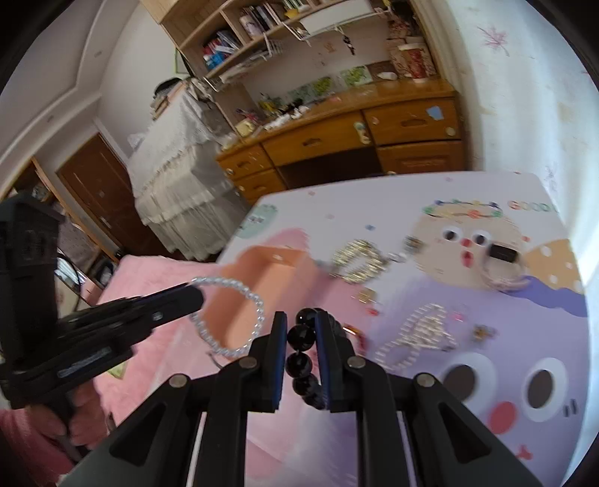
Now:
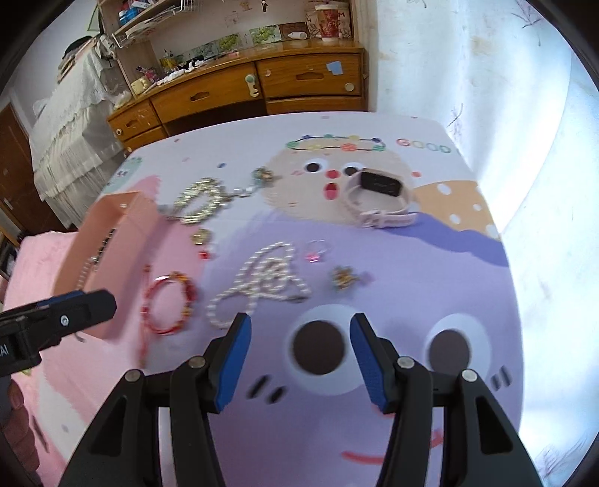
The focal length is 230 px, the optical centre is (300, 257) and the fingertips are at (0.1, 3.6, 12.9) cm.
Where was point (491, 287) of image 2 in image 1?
[574, 336]
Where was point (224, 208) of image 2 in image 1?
[383, 271]
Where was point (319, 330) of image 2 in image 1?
[461, 371]
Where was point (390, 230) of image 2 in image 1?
[509, 293]
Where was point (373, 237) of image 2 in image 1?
[498, 299]
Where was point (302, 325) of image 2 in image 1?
[450, 368]
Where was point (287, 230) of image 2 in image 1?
[438, 294]
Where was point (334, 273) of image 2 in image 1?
[473, 329]
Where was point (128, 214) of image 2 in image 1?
[294, 270]
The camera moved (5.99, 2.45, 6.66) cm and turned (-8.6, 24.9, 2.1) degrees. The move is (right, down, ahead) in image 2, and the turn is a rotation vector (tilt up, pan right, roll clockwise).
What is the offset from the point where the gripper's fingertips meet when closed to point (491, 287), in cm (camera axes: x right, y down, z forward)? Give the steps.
Match in image 1: (574, 336)
Lens distortion: too large to triangulate
Depth by eye ~ 15.0 cm
Right of the camera ~ 16.9 cm
Down from the camera ~ 2.7 cm
Offset = (right, down, depth) - fingertips = (16.9, 2.7, 15.0) - (0.1, 3.6, 12.9) = (16.8, -0.9, 2.1) cm
If I closed now, would that point be between the fingertips? no
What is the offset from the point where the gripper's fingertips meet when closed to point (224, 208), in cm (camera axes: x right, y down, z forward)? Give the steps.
Match in image 1: (383, 271)
Lens distortion: too large to triangulate
Depth by eye ~ 23.6 cm
Right of the camera ~ -8.3 cm
Down from the camera ~ -5.4 cm
Offset = (right, down, depth) - fingertips = (-8.3, -5.4, 23.6) - (0.1, 3.6, 12.9) = (-8.4, -9.0, 10.7) cm
If I closed now, would that point be between the fingertips? no
